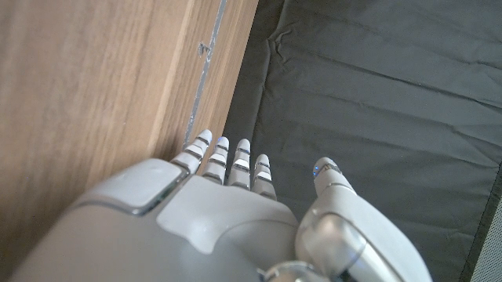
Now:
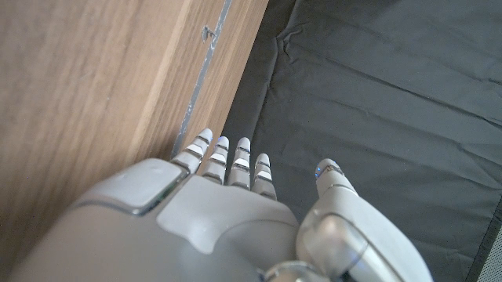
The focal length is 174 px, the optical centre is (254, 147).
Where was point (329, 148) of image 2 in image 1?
[326, 142]
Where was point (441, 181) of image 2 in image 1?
[438, 164]
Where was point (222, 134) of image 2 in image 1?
[222, 136]
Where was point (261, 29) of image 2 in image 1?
[252, 32]
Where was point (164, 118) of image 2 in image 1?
[170, 132]
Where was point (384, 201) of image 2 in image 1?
[384, 188]
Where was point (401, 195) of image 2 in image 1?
[399, 181]
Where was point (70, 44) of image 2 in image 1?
[96, 85]
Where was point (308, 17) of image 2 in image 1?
[297, 16]
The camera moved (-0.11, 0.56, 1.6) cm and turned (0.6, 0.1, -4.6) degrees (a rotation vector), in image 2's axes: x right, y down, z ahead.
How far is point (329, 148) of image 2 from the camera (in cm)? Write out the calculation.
Match in image 1: (326, 142)
Lens distortion: small
Without the rotation = (326, 142) rotated by (-0.6, -0.1, 4.6) degrees = (326, 150)
Shift in x = 326 - 329 = -3 px, too small to triangulate
Depth ≈ 48.3 cm
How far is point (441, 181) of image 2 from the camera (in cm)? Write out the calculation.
Match in image 1: (438, 164)
Lens distortion: small
Without the rotation = (438, 164) rotated by (-0.6, -0.1, 4.6) degrees = (436, 180)
Shift in x = 436 - 441 = -5 px, too small to triangulate
Depth ≈ 49.8 cm
